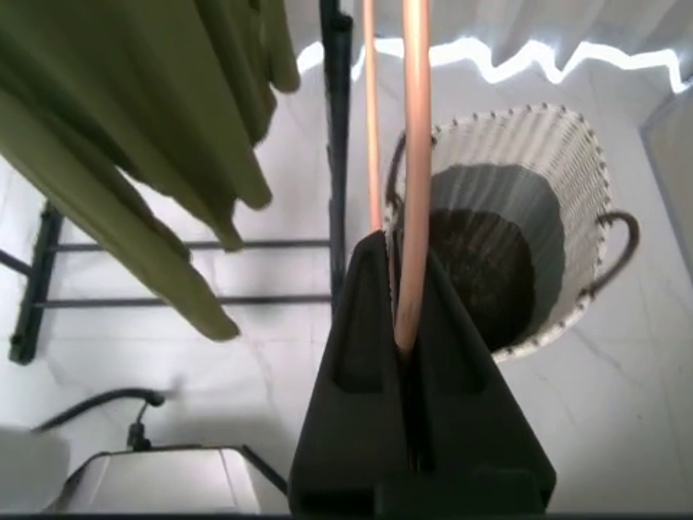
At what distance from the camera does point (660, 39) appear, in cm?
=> It's 129.3 centimetres away.
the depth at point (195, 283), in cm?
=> Approximately 57.8 centimetres.
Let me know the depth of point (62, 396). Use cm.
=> I'd estimate 104.1 centimetres.
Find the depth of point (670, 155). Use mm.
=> Estimated at 1211 millimetres.
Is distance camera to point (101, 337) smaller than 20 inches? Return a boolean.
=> false
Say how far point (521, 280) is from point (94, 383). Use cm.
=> Somewhere around 98.4 centimetres.
